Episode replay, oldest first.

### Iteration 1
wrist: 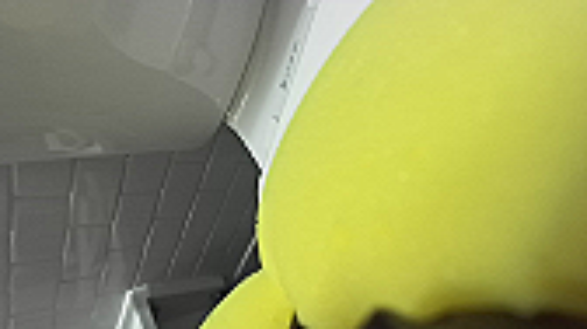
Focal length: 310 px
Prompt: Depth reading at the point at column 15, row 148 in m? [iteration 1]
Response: That's 0.312 m.


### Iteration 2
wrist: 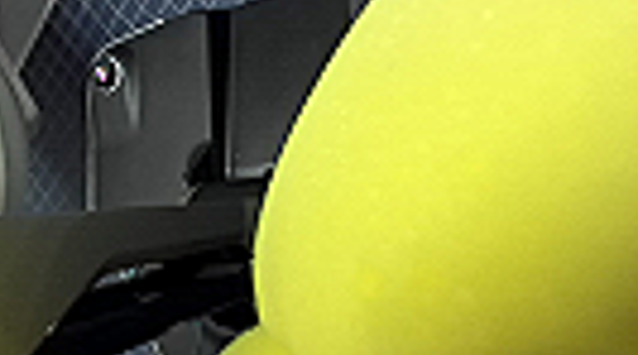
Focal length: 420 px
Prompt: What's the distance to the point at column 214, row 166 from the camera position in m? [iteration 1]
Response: Estimated at 0.682 m.

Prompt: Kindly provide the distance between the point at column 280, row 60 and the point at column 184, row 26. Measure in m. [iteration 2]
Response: Straight line: 0.145 m.

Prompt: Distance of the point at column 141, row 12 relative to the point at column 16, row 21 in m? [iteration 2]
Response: Around 0.322 m, point to point.

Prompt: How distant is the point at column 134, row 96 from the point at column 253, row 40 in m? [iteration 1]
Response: I get 0.143 m.

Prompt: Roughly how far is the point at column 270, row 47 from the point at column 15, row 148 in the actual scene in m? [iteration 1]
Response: approx 0.287 m

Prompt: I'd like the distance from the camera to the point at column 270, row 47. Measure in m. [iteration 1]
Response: I'd say 0.341 m.

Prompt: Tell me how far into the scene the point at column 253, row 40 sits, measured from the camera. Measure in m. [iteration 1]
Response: Maybe 0.344 m.

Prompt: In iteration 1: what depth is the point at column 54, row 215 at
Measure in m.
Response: About 0.553 m from the camera.

